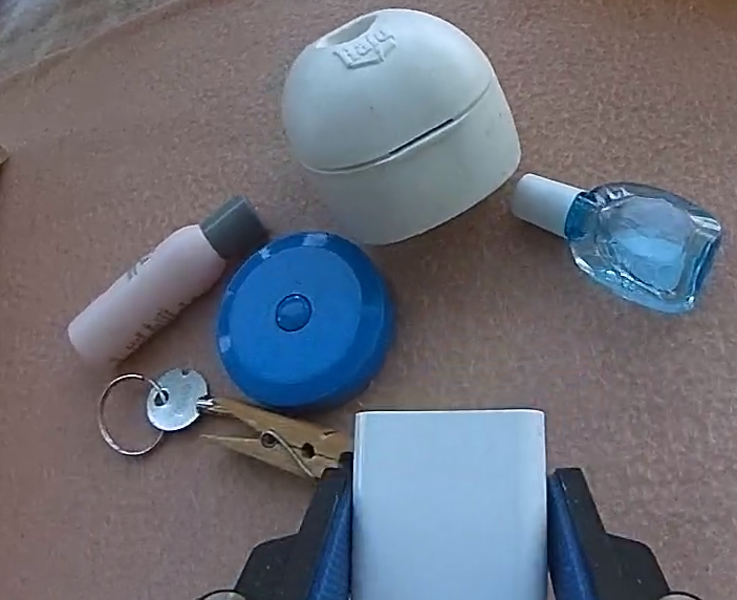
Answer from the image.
Query: Report the point-to-point distance between pixel (14, 368) and the white charger located at (448, 536).
A. 101 mm
B. 186 mm
C. 344 mm
D. 55 mm
Result: B. 186 mm
Query: depth from camera for the white charger located at (448, 536)
A. 226 mm
B. 107 mm
Result: B. 107 mm
Query: Depth reading at pixel (572, 333)?
A. 270 mm
B. 771 mm
C. 159 mm
D. 456 mm
Result: C. 159 mm
Query: Can you tell me which is farther away, pixel (14, 368) or pixel (494, 298)?
A. pixel (14, 368)
B. pixel (494, 298)
Result: A. pixel (14, 368)
Query: Which of pixel (618, 296) and pixel (714, 506) is the camera farther from?
A. pixel (618, 296)
B. pixel (714, 506)
Result: A. pixel (618, 296)
